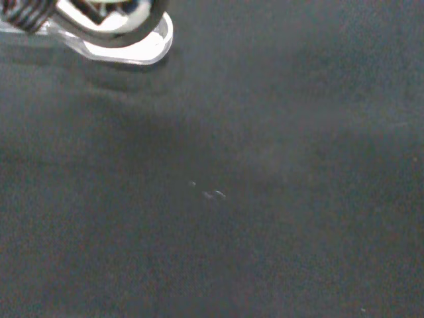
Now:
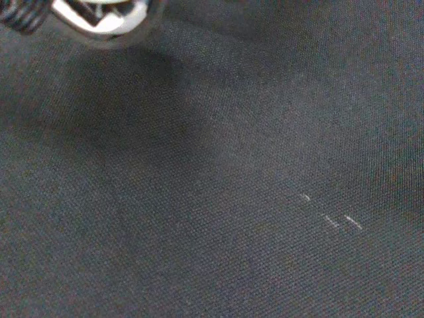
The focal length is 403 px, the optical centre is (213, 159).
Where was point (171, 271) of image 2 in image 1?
[117, 231]
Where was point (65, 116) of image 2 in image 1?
[55, 155]
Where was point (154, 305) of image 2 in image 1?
[108, 249]
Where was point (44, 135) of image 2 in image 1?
[44, 167]
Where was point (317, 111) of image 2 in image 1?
[203, 131]
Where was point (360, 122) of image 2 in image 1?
[229, 134]
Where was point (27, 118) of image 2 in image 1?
[35, 159]
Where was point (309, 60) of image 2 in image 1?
[199, 100]
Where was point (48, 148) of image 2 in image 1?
[47, 174]
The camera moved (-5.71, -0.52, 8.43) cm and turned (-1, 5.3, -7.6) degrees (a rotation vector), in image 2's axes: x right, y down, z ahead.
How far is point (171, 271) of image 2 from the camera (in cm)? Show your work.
Match in image 1: (117, 231)
Lens distortion: small
Corrected for the turn = (117, 231) rotated by (1, -5.3, 7.6) degrees = (68, 210)
Shift in x = 68 - 171 = -103 px
Pixels from centre = 68 - 213 = -145 px
Depth = (focal length * move right - pixels from centre * move ahead) / shift = (403 * (-5.71) - (-145) * 8.43) / (-103) = (-2301.13 - (-1222.35)) / (-103) = -1078.78 / (-103) = 10.5 cm
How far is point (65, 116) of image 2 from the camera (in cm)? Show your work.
Match in image 1: (55, 155)
Lens distortion: small
Corrected for the turn = (55, 155) rotated by (1, -5.3, 7.6) degrees = (13, 123)
Shift in x = 13 - 65 = -52 px
Pixels from centre = 13 - 213 = -200 px
Depth = (focal length * move right - pixels from centre * move ahead) / shift = (403 * (-5.71) - (-200) * 8.43) / (-52) = (-2301.13 - (-1686)) / (-52) = -615.13 / (-52) = 11.8 cm
